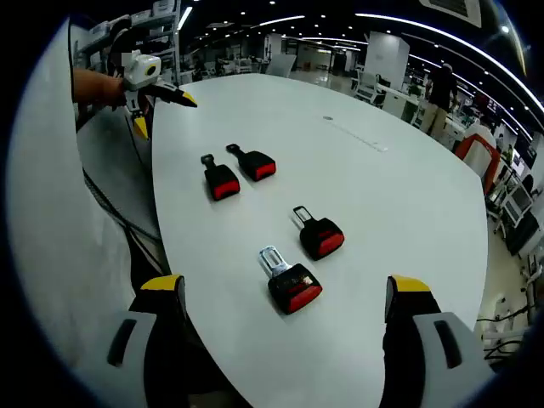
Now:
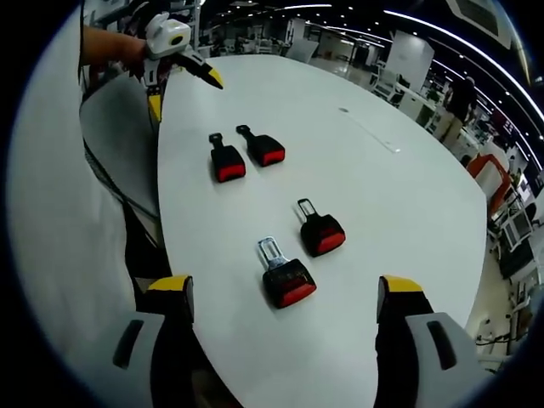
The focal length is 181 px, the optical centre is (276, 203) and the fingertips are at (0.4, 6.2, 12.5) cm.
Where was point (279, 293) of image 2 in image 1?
[286, 299]
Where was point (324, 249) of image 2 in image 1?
[325, 251]
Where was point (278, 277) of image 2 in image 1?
[283, 283]
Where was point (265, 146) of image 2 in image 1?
[256, 162]
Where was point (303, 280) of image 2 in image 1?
[308, 282]
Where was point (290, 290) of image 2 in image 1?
[296, 294]
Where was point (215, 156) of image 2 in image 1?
[209, 176]
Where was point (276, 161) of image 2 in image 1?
[268, 174]
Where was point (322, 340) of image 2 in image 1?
[333, 339]
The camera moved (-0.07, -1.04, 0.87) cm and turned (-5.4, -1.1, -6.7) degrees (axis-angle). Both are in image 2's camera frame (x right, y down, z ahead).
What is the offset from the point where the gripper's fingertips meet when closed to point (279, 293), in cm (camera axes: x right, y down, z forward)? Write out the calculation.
Same point in image 1: (286, 299)
Lens distortion: small
Without the rotation = (286, 299) rotated by (5.4, 1.1, 6.7) degrees = (279, 279)
Disparity in y = 279 − 293 = -14 px
Pixels from centre = 279 − 203 = 76 px
Depth = (focal length × move down − pixels from centre × move ahead) ÷ disparity = (181 × (-1.04) − 76 × 0.87) ÷ (-14) = (-188.24 − 66.12) ÷ (-14) = -254.36 ÷ (-14) = 18.2 cm
Right of the camera ≈ 0.3 cm
Down from the camera ≈ 10.0 cm
From the fingertips = (right, down, depth) − fingertips = (0.3, 10.0, 18.2) − (0.4, 6.2, 12.5) = (-0.1, 3.8, 5.7) cm
Between the fingers? no
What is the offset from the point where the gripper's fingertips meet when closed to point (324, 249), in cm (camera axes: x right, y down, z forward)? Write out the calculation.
Same point in image 1: (325, 251)
Lens distortion: small
Without the rotation = (325, 251) rotated by (5.4, 1.1, 6.7) degrees = (323, 239)
Disparity in y = 239 − 249 = -10 px
Pixels from centre = 239 − 203 = 36 px
Depth = (focal length × move down − pixels from centre × move ahead) ÷ disparity = (181 × (-1.04) − 36 × 0.87) ÷ (-10) = (-188.24 − 31.32) ÷ (-10) = -219.56 ÷ (-10) = 22.0 cm
Right of the camera ≈ 6.0 cm
Down from the camera ≈ 5.8 cm
From the fingertips = (right, down, depth) − fingertips = (6.0, 5.8, 22.0) − (0.4, 6.2, 12.5) = (5.6, -0.4, 9.5) cm
Between the fingers? no
